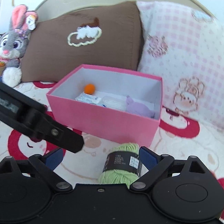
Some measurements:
how far away is the grey rabbit plush at (10, 46) from the yarn at (122, 165)
1: 51.0 cm
2: 23.8 cm
3: 34.9 cm
4: 74.7 cm
Answer: 4
What's the distance from my viewpoint to the pink checked pillow at (188, 60)?
1: 53.4 cm
2: 32.9 cm
3: 20.3 cm
Answer: 2
In this picture, how far from the camera is the grey rabbit plush at (10, 46)?
1: 20.8 cm
2: 4.4 cm
3: 45.4 cm
4: 9.6 cm
Answer: 3
So how far is the brown pillow at (85, 43) from the pink checked pillow at (188, 60)?
1: 70.9 cm
2: 36.1 cm
3: 50.6 cm
Answer: 2
Work out how far pixel (14, 209) is from pixel (138, 141).
1: 28.9 cm
2: 41.9 cm
Answer: 1
Tell me the distance from the viewpoint to the brown pillow at (85, 43).
1: 19.5 cm
2: 41.9 cm
3: 90.1 cm
Answer: 2
What's the depth to the yarn at (122, 165)?
1: 10.8 cm
2: 21.1 cm
Answer: 2
